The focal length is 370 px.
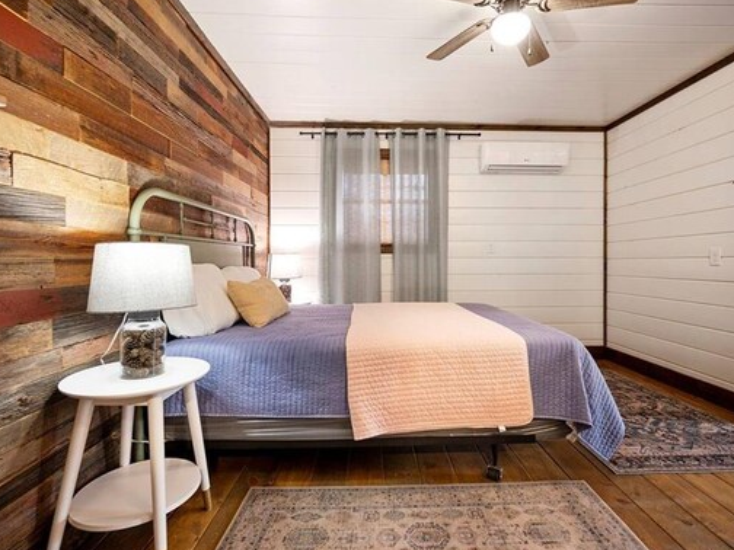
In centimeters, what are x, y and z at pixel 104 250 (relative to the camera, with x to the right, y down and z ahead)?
(-84, -8, 124)

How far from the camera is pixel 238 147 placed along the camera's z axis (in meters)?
3.04

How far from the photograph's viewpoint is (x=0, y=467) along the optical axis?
1.17 metres

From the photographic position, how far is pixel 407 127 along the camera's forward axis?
3.77 meters

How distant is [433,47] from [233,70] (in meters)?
1.51

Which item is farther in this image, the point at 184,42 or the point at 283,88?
the point at 283,88

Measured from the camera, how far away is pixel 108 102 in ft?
5.17

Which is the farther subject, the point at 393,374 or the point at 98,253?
the point at 393,374

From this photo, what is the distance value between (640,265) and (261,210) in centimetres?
369

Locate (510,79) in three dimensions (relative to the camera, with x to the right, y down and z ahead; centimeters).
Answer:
(115, -157, 281)

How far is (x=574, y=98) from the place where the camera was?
315 cm

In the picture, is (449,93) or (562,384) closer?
(562,384)

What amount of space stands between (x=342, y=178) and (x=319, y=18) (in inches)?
66.1

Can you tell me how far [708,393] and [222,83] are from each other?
168 inches

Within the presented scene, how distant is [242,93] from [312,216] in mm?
1274

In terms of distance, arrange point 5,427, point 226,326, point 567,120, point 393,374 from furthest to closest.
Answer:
point 567,120 → point 226,326 → point 393,374 → point 5,427

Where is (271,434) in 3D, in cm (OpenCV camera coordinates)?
(-43, 72, 173)

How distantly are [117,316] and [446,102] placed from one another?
9.76 ft

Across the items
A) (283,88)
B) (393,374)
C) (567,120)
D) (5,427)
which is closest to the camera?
(5,427)

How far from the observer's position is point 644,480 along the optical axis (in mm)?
1699

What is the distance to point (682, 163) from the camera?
9.35 feet

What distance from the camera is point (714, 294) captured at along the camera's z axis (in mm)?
2582

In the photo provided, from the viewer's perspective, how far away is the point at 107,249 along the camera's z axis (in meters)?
1.24
